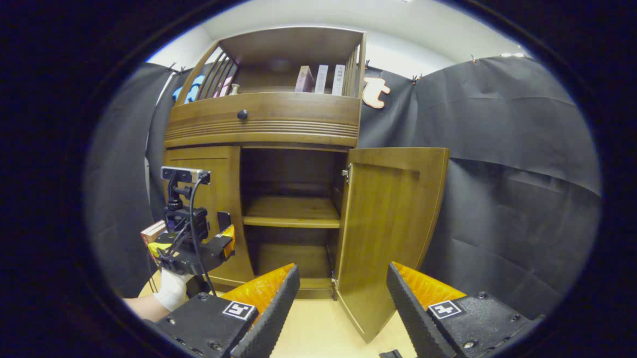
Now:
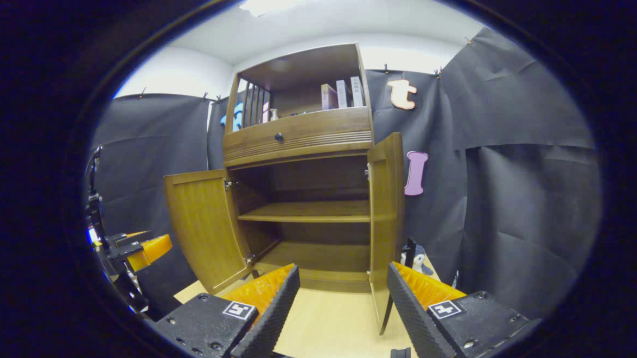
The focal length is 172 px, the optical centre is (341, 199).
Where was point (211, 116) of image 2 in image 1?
[166, 88]
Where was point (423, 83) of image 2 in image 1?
[398, 85]
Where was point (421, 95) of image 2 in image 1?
[392, 97]
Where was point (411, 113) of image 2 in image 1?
[378, 112]
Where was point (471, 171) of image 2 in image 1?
hidden
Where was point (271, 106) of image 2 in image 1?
[233, 80]
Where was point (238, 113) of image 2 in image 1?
[195, 86]
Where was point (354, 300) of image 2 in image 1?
[317, 307]
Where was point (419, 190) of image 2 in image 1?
hidden
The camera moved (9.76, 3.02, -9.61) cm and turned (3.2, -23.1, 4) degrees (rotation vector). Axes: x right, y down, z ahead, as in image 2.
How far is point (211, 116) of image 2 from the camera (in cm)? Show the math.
Match in image 1: (166, 88)
Lens distortion: too large to triangulate
Depth by eye ≈ 104.1 cm
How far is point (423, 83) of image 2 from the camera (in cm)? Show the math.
Match in image 1: (398, 85)
Lens distortion: too large to triangulate
Depth by eye ≈ 86.1 cm
